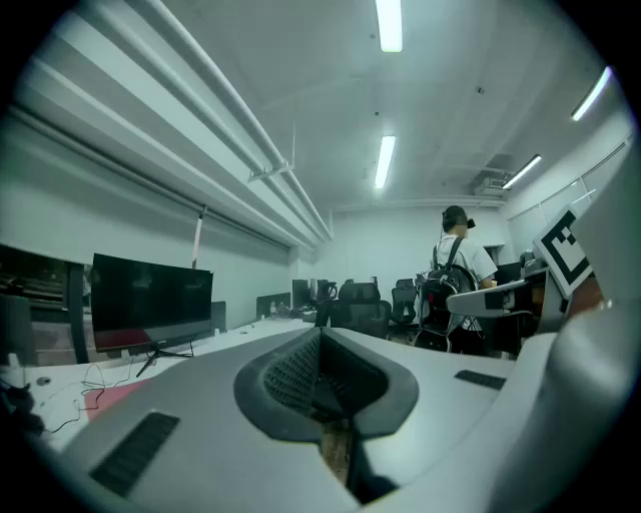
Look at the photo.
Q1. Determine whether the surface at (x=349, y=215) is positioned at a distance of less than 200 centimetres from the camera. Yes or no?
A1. No.

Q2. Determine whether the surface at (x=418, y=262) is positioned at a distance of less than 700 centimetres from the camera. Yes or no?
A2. Yes.

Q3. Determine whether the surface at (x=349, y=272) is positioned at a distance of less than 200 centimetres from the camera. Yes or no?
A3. No.

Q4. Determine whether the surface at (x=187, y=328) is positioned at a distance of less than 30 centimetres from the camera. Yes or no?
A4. No.

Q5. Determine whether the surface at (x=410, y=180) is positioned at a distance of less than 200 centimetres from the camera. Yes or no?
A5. No.

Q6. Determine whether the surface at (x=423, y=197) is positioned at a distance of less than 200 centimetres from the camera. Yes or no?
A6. No.

